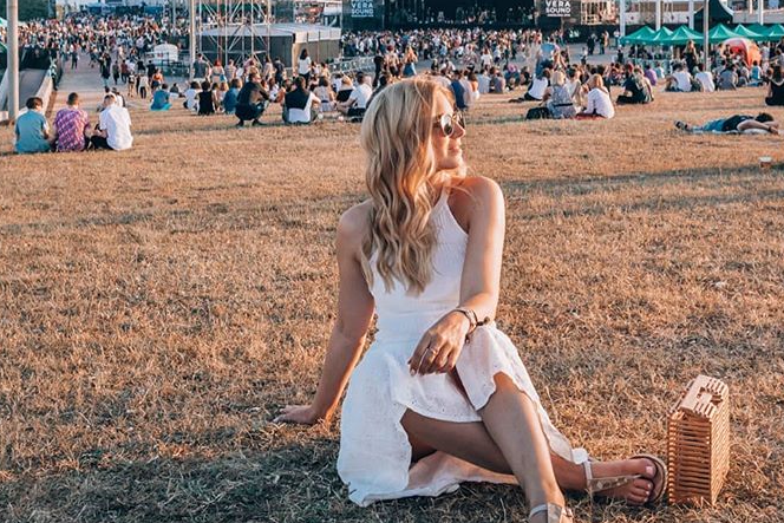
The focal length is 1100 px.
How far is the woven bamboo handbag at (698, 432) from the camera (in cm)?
320.9
